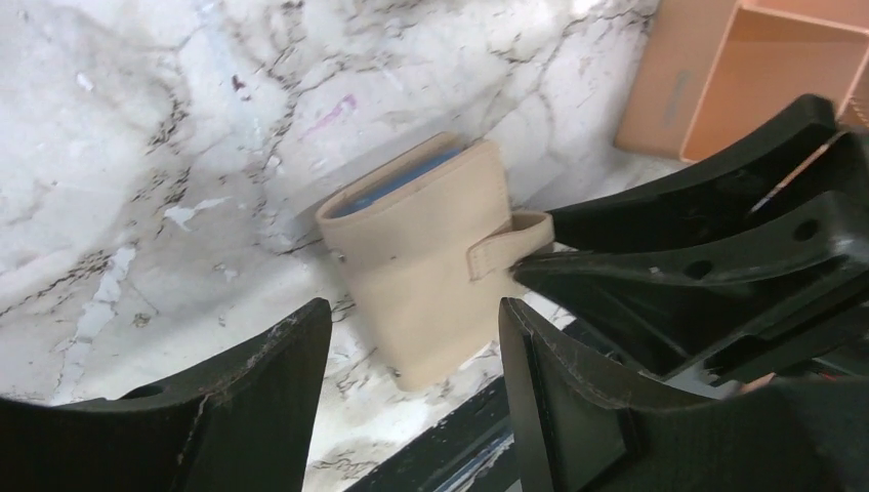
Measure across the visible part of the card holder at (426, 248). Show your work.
True span ≈ 7.8 cm
Edge pixels: (358, 307), (508, 207)
Apparent span = √((508 − 358)² + (307 − 207)²) = 180 px
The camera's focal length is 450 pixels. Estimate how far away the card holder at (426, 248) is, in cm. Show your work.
Depth = focal length × true span ÷ apparent span = 450 × 7.8 ÷ 180 = 19.5 cm
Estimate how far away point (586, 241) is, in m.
0.22
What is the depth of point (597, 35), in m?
0.23
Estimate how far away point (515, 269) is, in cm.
21.2
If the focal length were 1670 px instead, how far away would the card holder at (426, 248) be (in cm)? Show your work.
Depth = focal length × true span ÷ apparent span = 1670 × 7.8 ÷ 180 = 72.4 cm
